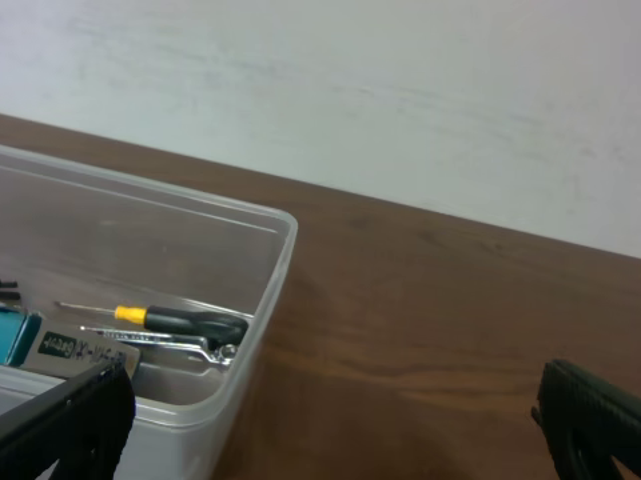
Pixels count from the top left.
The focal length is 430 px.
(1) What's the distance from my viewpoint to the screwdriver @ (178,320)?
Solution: 32.4 cm.
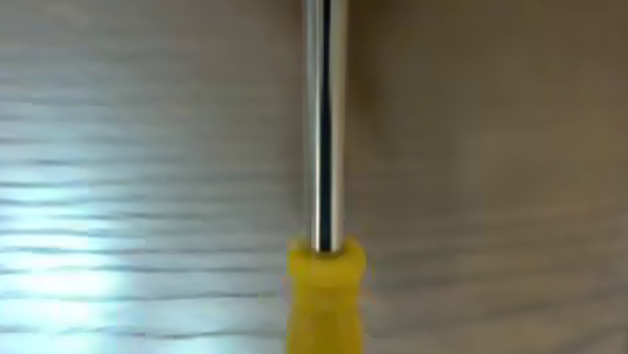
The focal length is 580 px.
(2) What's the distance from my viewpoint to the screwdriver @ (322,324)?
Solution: 7.7 cm.
